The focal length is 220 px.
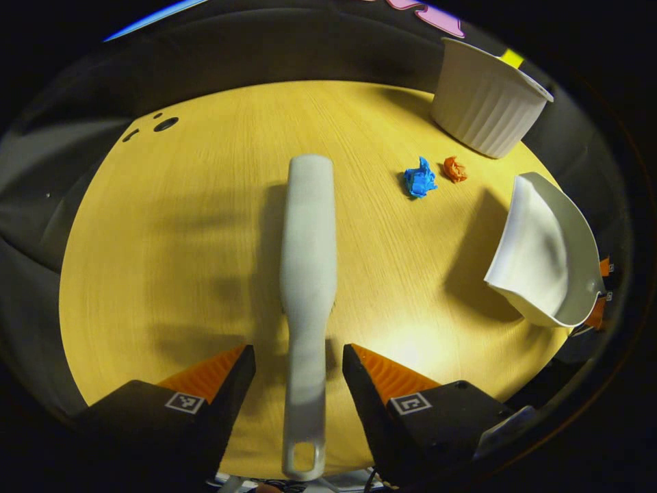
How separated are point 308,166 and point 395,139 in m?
0.197

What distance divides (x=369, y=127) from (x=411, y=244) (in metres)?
0.210

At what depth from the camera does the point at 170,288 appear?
155mm

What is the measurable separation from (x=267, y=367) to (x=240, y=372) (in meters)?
0.052

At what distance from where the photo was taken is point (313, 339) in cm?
10.8

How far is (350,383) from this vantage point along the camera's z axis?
0.364 ft

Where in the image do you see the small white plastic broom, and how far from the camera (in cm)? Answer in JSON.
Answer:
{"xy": [306, 274], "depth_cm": 12.0}

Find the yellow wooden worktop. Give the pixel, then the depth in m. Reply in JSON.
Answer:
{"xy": [185, 226], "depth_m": 0.183}

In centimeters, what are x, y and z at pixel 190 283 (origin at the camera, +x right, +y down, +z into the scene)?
(-11.9, 3.6, 16.0)

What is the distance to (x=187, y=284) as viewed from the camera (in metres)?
0.159

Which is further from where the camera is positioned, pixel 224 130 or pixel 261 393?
pixel 224 130

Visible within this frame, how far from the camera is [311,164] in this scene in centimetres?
15.4

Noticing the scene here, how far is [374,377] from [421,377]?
26 millimetres

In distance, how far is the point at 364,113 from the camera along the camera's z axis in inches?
11.64

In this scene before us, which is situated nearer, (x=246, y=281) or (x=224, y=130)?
(x=246, y=281)

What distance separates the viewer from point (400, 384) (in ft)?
0.274

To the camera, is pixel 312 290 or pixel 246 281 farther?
pixel 246 281

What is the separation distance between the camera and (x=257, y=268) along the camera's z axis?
0.569ft

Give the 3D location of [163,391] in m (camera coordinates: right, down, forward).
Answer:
(-0.065, 0.069, 0.052)
